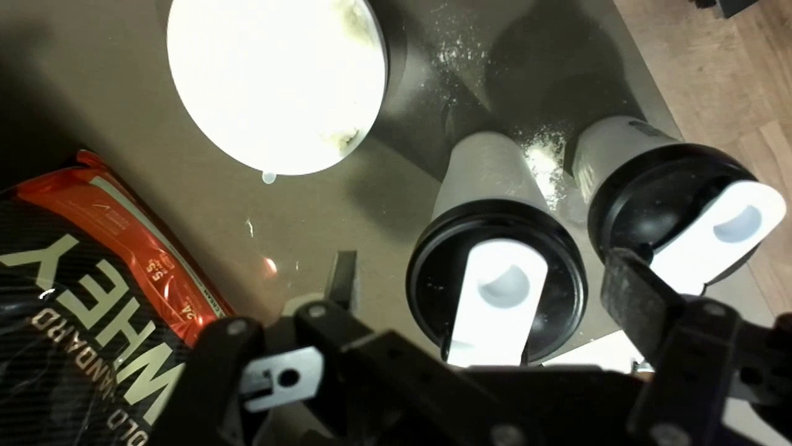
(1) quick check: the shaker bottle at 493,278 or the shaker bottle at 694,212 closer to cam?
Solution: shaker bottle at 493,278
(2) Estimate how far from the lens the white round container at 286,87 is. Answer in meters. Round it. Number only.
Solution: 0.34
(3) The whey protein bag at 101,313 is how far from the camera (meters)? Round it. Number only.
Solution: 0.38
